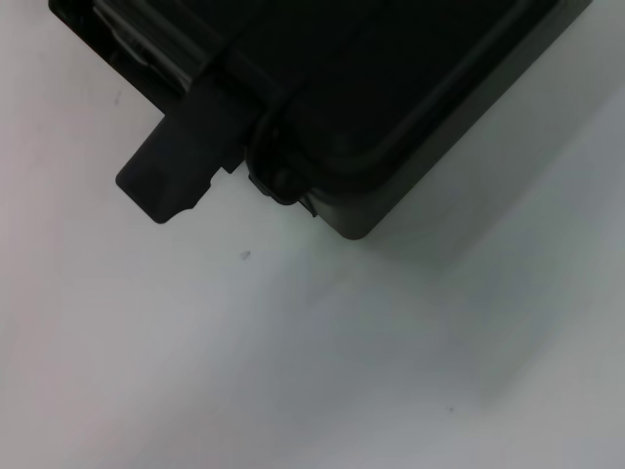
Input: Which sits in front relative to the camera, the box at pixel 392,87 or pixel 205,362?
Output: box at pixel 392,87
Input: Compute the depth of pixel 413,237 in camera coordinates. Answer in centimetres. Round it.
Output: 30
Input: What is the depth value of pixel 195,300 in centimetres? Round it.
Output: 31
